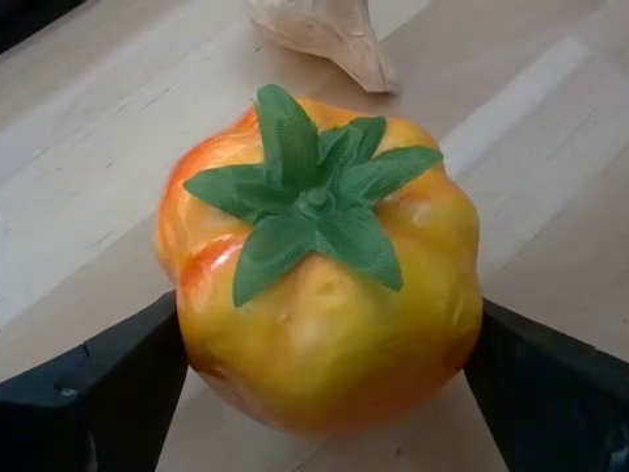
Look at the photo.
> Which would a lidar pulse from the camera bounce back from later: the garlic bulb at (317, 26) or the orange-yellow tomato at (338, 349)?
the garlic bulb
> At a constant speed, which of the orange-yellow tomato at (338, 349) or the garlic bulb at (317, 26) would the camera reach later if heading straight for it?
the garlic bulb
